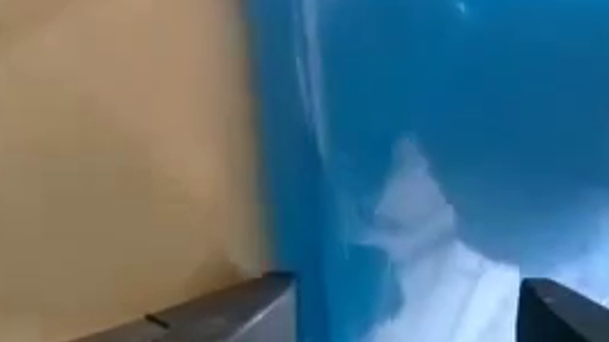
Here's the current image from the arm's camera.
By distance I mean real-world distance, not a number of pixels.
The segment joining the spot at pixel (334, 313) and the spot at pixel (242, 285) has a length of 0.6 in.
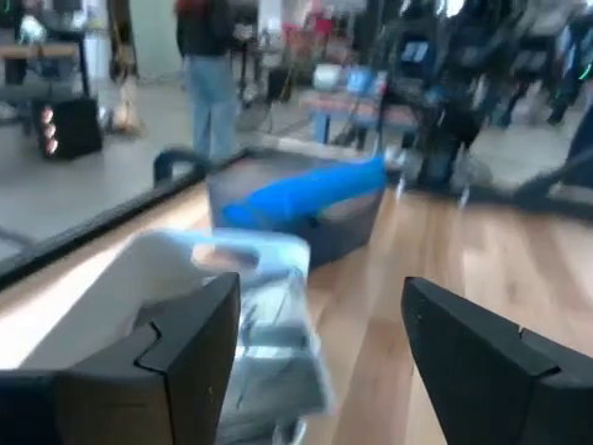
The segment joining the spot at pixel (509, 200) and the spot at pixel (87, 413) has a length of 30.4 in.
